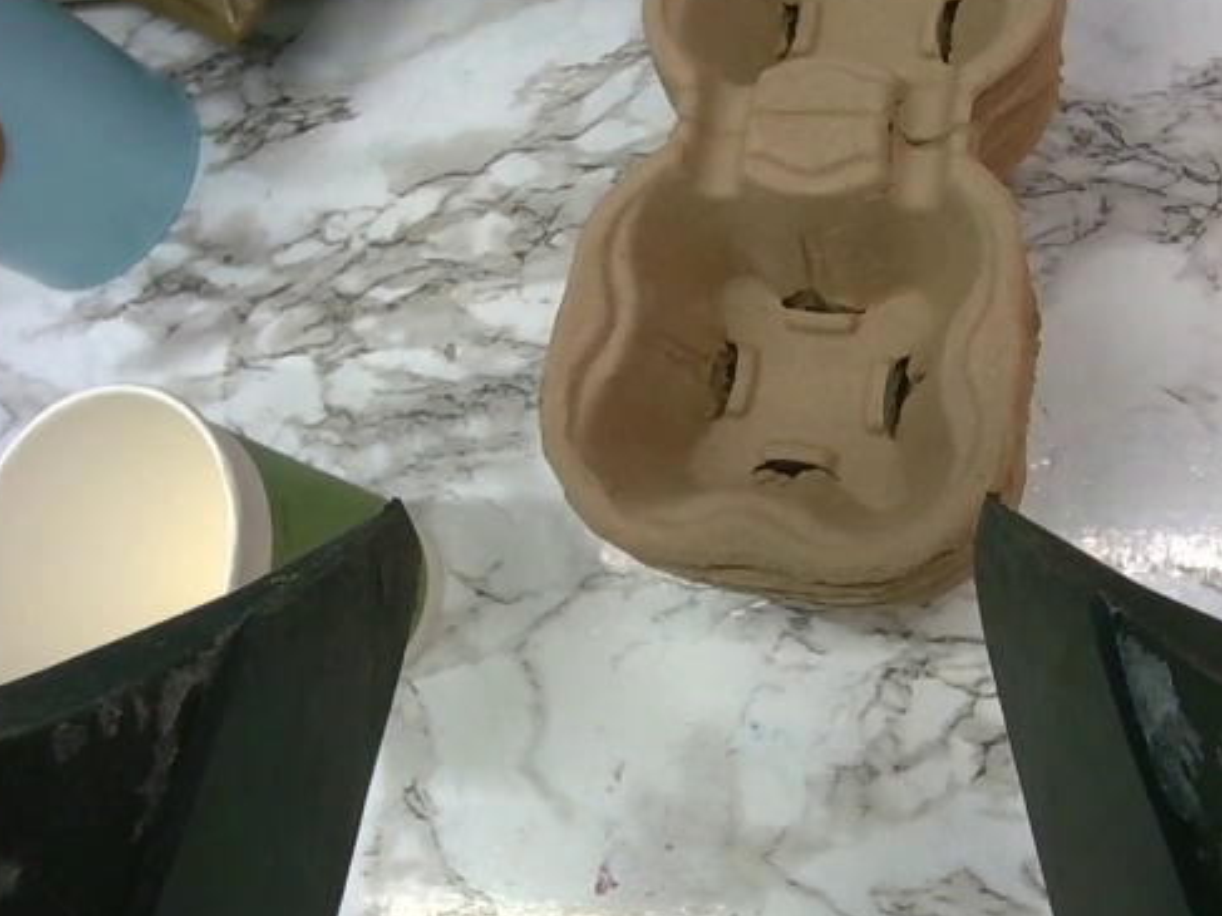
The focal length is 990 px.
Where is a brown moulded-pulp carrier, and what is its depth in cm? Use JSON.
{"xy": [794, 352], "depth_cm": 25.9}
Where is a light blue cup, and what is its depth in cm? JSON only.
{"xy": [99, 129], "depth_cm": 37.2}
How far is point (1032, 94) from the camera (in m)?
0.239
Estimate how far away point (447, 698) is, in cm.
32.1
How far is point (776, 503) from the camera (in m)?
0.210
